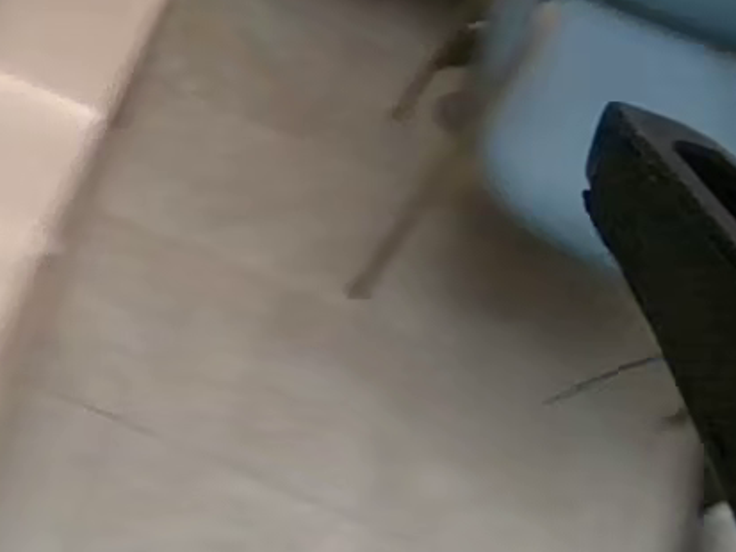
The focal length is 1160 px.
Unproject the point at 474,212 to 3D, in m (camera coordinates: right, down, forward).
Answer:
(0.169, -0.113, 2.075)

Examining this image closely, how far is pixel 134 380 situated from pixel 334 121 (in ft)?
2.263

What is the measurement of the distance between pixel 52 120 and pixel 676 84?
1.359m

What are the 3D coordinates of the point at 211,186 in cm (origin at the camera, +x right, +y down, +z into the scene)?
(-24.8, -14.4, 182.7)

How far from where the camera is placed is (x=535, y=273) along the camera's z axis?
2.063 m

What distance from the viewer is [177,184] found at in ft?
5.881

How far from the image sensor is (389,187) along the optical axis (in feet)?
6.598

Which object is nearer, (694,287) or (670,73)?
(694,287)

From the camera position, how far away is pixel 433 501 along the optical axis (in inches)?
66.52

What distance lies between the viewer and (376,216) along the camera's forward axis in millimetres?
1957

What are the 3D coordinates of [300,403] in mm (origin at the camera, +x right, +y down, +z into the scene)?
(-101, 175, 1669)

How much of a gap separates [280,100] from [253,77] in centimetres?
6.3

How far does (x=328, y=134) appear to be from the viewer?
2.024 meters

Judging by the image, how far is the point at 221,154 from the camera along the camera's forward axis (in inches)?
73.84

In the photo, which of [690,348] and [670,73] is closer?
[690,348]

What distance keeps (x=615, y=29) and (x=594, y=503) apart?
0.691 m

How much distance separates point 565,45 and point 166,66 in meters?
0.638

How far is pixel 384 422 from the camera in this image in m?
1.722

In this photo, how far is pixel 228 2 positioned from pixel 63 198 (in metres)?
1.636

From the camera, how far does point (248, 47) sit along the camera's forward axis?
2.062m
